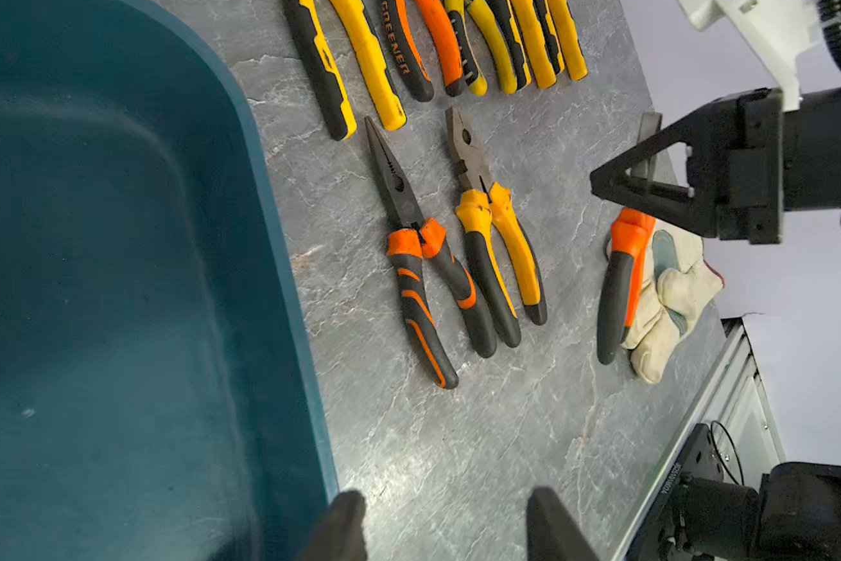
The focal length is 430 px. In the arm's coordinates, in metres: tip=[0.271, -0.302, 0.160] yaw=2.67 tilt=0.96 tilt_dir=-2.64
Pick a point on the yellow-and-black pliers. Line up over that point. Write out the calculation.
Yellow-and-black pliers: pixel (485, 207)
Where the gripper would land: (271, 459)
Gap right in the image ≈ 0.138 m
Gap up in the image ≈ 0.143 m
Image right, in the arm's axes = (cos(yaw), sin(yaw)) = (cos(2.67), sin(2.67)) = (-0.891, 0.454)
Image up, in the arm's axes = (-sin(yaw), cos(yaw)) = (-0.454, -0.891)
Move = gap right * image right + gap up * image up = 0.138 * (-0.891, 0.454) + 0.143 * (-0.454, -0.891) = (-0.188, -0.065) m
New position = tip + move = (0.271, -0.302) + (-0.188, -0.065) = (0.083, -0.367) m
Distance to move = sqrt((-0.188)^2 + (-0.065)^2) = 0.199 m
Already lined up (within 0.02 m)? 0.199 >= 0.02, so no
